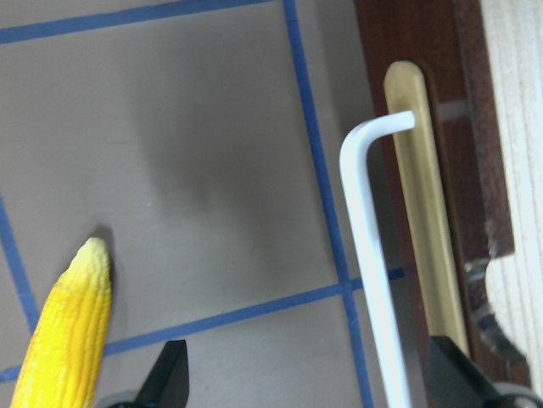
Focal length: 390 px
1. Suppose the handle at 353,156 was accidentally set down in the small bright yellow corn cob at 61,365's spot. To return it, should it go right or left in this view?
right
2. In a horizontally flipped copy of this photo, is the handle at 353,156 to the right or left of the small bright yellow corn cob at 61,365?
left
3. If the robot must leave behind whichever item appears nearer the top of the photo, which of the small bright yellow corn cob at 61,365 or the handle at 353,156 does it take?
the small bright yellow corn cob
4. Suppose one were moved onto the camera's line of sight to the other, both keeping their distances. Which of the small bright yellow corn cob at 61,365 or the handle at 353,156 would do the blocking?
the handle
